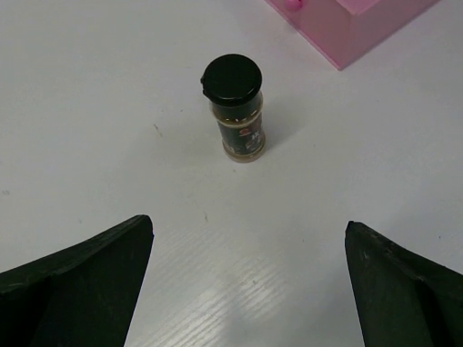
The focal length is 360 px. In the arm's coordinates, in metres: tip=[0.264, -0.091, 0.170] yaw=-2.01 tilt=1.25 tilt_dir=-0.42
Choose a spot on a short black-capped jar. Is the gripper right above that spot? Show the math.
Short black-capped jar: pixel (231, 80)
Going straight down, the gripper lands at: (265, 275)
Error right in the image ≈ -0.017 m
Error up in the image ≈ 0.114 m
Image right, in the arm's axes = (cos(yaw), sin(yaw)) = (cos(-2.01), sin(-2.01)) = (-0.425, -0.905)
Image up, in the arm's axes = (-sin(yaw), cos(yaw)) = (0.905, -0.425)
Move = error right * image right + error up * image up = -0.017 * (-0.425, -0.905) + 0.114 * (0.905, -0.425) = (0.110, -0.033) m
Target = tip + move = (0.264, -0.091) + (0.110, -0.033) = (0.374, -0.124) m
Length of the move = sqrt(0.110^2 + (-0.033)^2) = 0.115 m
Lined up (within 0.02 m)? 0.115 >= 0.02, so no
